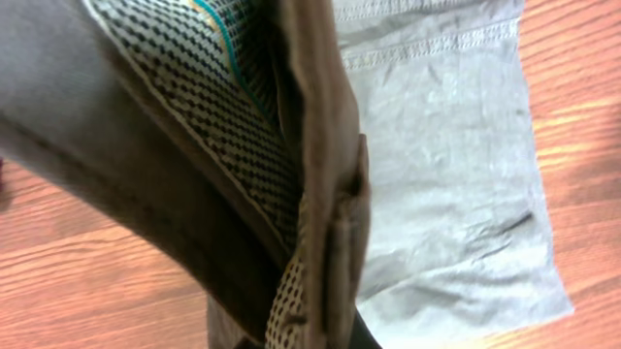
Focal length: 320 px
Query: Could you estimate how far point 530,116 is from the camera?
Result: 26.6cm
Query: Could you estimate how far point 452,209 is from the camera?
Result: 28.0cm
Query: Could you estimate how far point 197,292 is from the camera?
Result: 28.9cm
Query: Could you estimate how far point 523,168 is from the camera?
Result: 27.4cm
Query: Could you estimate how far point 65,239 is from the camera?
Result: 27.6cm
